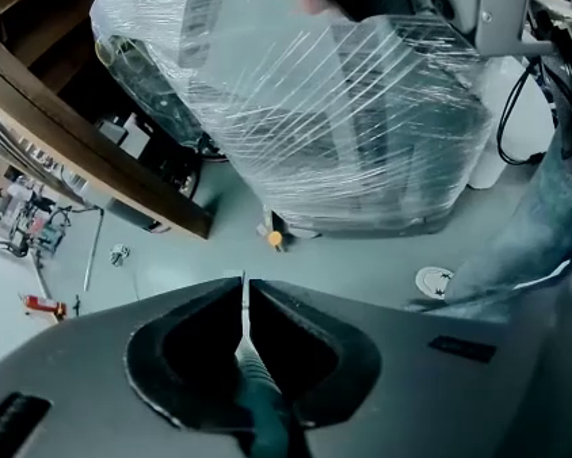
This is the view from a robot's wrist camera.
Q1. Distance of the spot at pixel (174, 270) from camera < 2 m?
A1. yes

Q2. Range to the spot at pixel (134, 250)? Use meters. Digits only.
A2. 1.356

Q3. Can you tell me which is farther away, the spot at pixel (203, 76) or the spot at pixel (339, 156)?
A3. spot at pixel (339, 156)

Q4. What depth would a depth sensor at the camera report for the spot at pixel (111, 10)? Use meters. Digits only.
A4. 0.123

